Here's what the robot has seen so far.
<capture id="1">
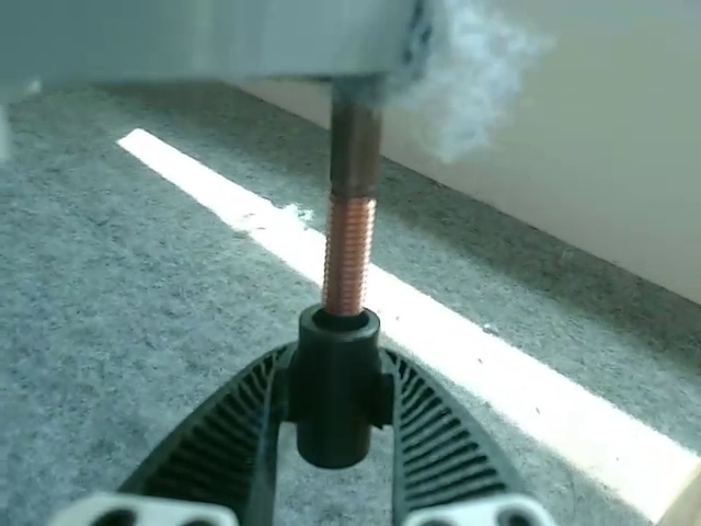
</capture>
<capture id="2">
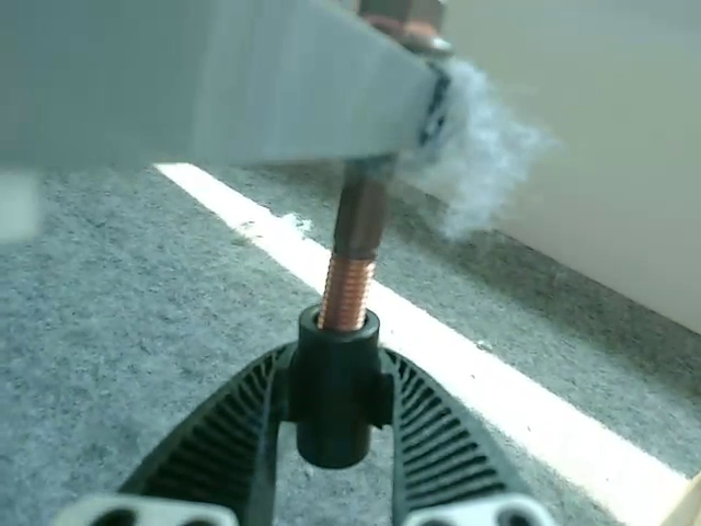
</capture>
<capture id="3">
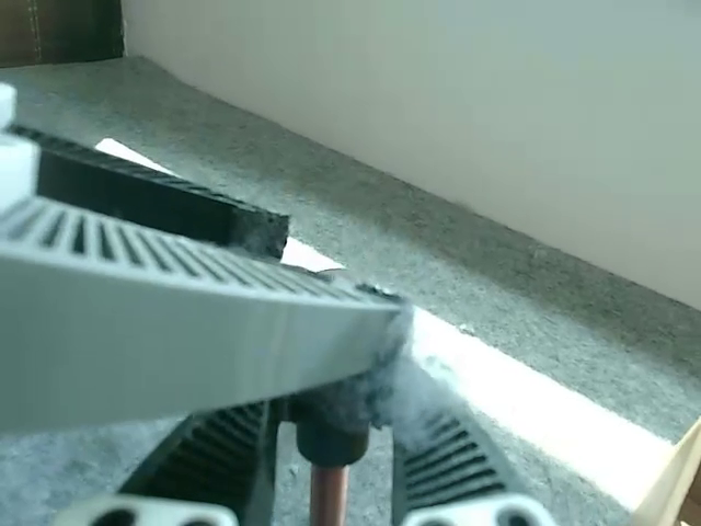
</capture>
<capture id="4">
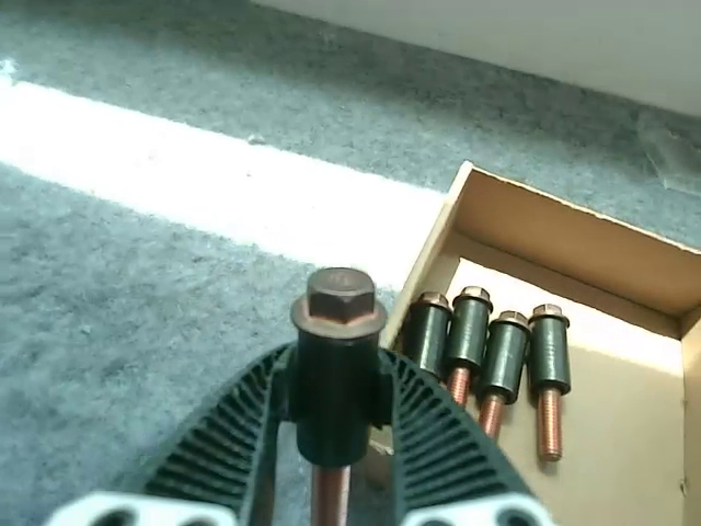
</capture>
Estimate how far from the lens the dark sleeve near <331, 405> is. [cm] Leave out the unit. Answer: 11.1
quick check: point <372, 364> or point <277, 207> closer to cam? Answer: point <372, 364>
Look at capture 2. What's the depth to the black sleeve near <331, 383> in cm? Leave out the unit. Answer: 10.8
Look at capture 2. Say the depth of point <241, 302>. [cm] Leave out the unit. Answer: 31.6
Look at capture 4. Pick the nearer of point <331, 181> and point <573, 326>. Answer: point <573, 326>
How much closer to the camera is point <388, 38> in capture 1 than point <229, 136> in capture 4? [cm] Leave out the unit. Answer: 24.2
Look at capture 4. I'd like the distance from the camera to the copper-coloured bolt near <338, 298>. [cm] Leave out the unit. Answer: 10.3
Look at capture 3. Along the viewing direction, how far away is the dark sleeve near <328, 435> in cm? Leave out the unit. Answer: 11.3
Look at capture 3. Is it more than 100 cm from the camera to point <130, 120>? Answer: no
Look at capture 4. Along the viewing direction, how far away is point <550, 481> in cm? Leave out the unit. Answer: 21.2
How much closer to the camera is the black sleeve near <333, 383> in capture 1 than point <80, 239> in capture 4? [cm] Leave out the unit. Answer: 14.6
